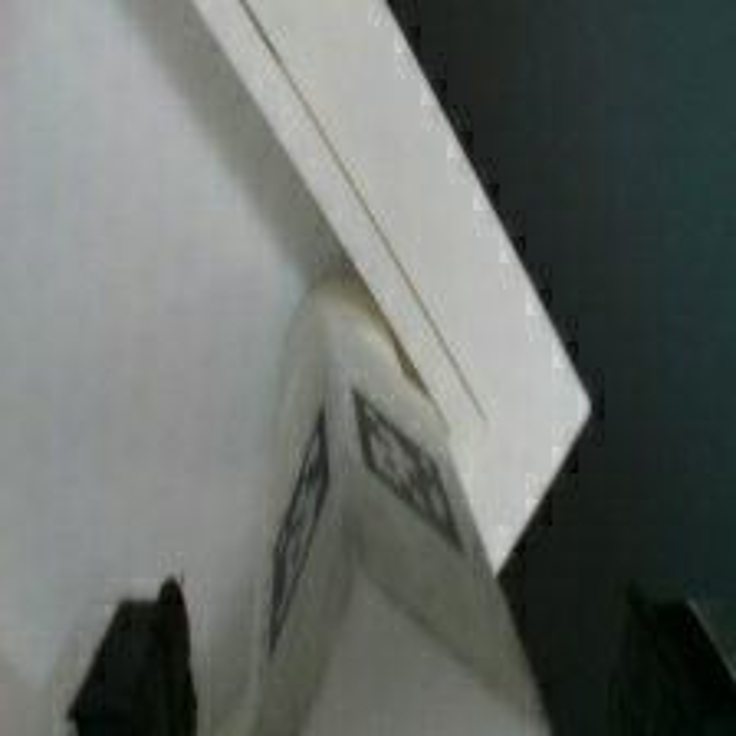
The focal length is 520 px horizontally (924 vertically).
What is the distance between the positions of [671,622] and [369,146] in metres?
0.077

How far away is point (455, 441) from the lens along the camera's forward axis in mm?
132

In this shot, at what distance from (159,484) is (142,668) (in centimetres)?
8.6

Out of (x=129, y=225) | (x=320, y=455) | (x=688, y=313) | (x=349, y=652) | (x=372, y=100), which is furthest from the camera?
(x=688, y=313)

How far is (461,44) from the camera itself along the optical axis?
14.2 cm

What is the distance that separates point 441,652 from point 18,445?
134 mm

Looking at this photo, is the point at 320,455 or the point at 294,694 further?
the point at 320,455

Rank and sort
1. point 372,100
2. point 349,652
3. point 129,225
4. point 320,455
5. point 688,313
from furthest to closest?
point 688,313, point 129,225, point 372,100, point 320,455, point 349,652

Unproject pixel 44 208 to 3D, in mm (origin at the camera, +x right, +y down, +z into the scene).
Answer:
(-85, -22, 134)

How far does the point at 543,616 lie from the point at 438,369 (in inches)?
3.30

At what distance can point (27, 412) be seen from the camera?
0.469 ft

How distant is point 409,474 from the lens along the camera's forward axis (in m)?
0.092

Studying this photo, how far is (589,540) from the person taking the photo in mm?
178

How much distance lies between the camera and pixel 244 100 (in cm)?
13.6

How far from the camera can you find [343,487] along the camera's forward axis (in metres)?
0.073

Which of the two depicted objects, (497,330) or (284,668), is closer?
(284,668)

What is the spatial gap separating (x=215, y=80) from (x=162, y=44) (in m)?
0.013

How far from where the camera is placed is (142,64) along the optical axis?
0.131 meters

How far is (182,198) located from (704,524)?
0.596ft

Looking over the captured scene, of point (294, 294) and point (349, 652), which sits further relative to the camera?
point (294, 294)

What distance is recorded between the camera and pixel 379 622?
62 millimetres

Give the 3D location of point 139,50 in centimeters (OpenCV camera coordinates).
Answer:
(-5.8, -4.4, 13.0)

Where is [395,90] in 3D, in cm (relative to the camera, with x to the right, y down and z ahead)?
(0.5, -3.4, 11.5)
